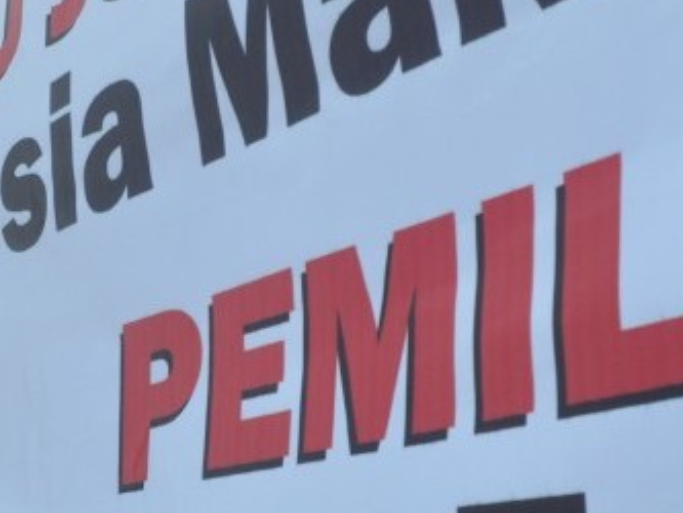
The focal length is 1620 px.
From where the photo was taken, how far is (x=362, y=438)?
4.87 ft

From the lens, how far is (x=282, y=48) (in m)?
1.64

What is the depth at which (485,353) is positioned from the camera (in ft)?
4.53

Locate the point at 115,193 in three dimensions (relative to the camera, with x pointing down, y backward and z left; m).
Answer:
(-0.07, -1.87, 0.26)

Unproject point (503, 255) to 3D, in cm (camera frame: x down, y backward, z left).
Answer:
(0, -137, -13)

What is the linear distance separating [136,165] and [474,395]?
61 cm

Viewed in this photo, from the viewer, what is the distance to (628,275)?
1.27m

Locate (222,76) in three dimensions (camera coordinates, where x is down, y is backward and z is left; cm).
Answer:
(-19, -171, 13)

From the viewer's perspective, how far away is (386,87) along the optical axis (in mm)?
1491

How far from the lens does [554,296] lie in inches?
52.3

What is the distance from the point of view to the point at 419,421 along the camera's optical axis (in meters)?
1.43

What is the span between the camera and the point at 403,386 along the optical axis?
145 cm

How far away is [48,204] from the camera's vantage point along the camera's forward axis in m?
2.00
